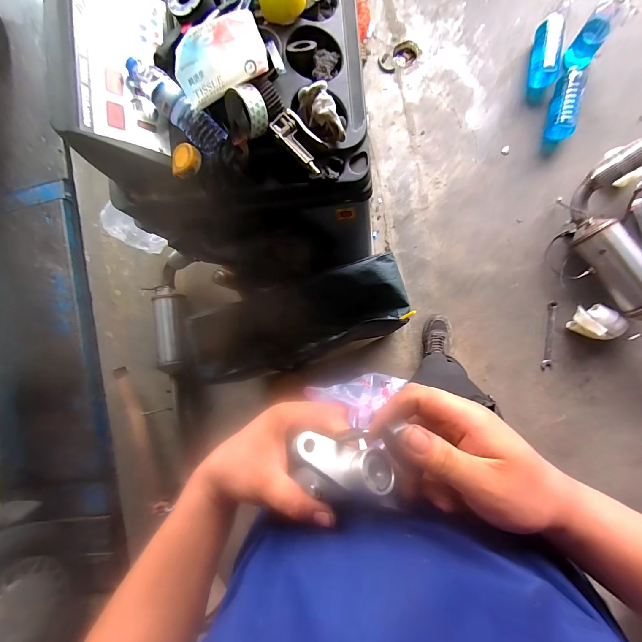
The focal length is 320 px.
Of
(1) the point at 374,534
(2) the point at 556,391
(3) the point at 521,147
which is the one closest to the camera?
(1) the point at 374,534

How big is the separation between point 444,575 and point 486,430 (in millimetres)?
101

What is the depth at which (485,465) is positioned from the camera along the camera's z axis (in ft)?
0.692

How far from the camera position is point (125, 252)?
1565mm

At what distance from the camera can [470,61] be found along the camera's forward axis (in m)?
1.423

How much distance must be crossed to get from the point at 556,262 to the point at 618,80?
80.0 cm

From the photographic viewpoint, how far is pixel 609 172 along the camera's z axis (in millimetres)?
1146

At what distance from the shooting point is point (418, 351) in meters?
1.291

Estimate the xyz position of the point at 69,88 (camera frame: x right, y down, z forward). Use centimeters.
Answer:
(-44.1, -40.7, 58.3)

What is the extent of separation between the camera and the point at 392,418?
242 mm

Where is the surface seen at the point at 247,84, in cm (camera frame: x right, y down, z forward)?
(-13.0, -42.1, 59.3)

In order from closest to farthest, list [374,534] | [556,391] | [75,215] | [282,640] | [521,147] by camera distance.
1. [282,640]
2. [374,534]
3. [556,391]
4. [521,147]
5. [75,215]

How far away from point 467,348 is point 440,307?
0.186 metres

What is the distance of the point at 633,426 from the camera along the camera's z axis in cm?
116.6

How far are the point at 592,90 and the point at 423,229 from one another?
0.952 metres

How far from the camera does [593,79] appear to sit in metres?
1.380

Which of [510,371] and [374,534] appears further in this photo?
[510,371]

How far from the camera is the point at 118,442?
58.49 inches

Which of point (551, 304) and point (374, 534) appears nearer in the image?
point (374, 534)

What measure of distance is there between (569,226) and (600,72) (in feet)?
2.363

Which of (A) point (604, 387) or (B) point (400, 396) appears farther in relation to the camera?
(A) point (604, 387)

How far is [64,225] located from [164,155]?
4.302ft

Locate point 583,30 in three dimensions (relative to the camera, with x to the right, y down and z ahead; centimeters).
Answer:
(100.7, -111.0, 127.7)
